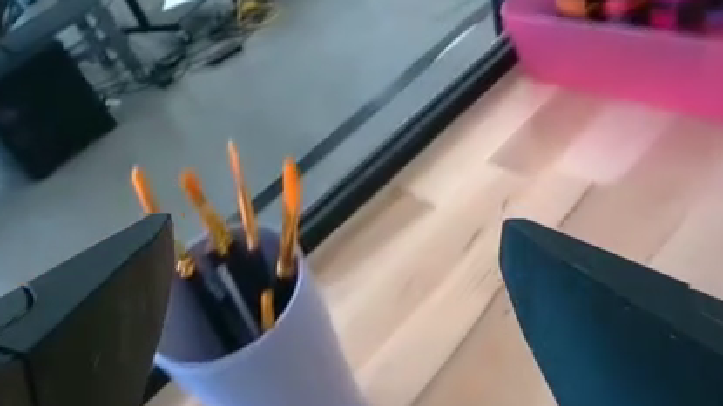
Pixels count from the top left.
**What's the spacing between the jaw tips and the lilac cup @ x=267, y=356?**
13.1 centimeters.

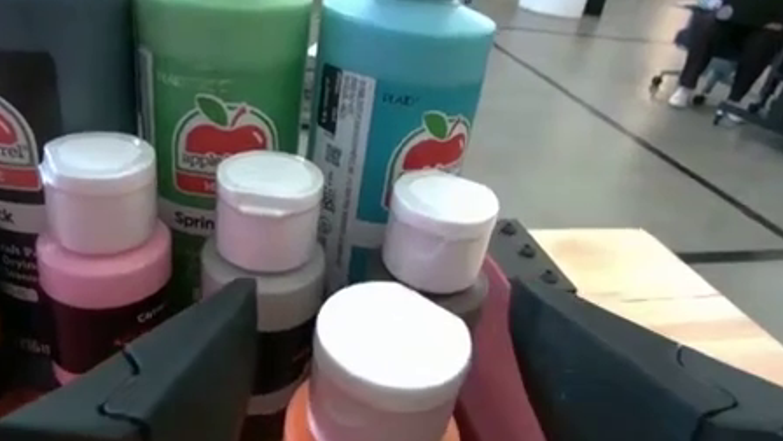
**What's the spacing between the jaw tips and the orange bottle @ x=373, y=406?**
2.6 centimeters.

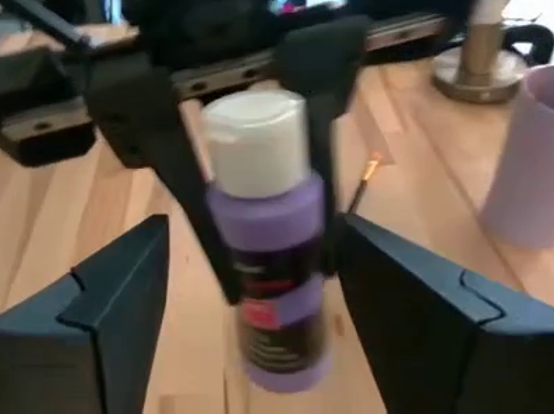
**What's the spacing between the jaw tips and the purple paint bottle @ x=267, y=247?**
1.3 centimeters.

